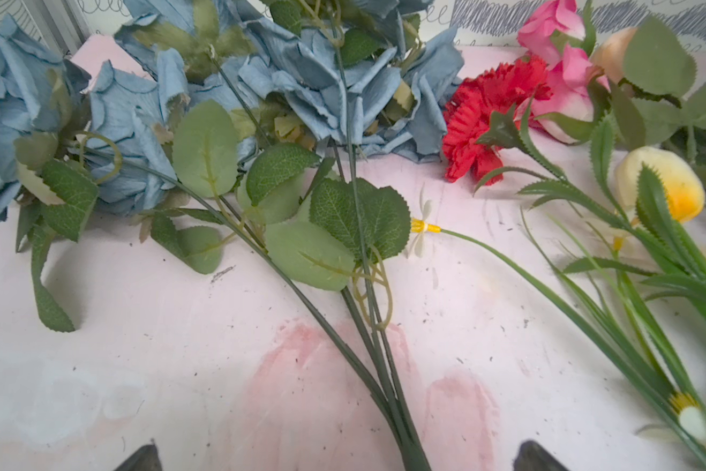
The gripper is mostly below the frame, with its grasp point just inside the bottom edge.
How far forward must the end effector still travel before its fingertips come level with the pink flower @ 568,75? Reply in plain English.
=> Approx. 19.5 centimetres.
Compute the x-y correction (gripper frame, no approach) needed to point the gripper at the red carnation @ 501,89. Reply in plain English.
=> The sideways and vertical offset from the gripper's axis to the red carnation @ 501,89 is 9.0 centimetres to the right and 7.7 centimetres up.
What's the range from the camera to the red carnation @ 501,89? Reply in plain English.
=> About 19.9 centimetres.
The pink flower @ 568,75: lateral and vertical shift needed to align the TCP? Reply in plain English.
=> Slide 14.9 centimetres to the right and 8.2 centimetres up.
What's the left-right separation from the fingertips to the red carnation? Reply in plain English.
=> Something like 9.0 centimetres to the right.
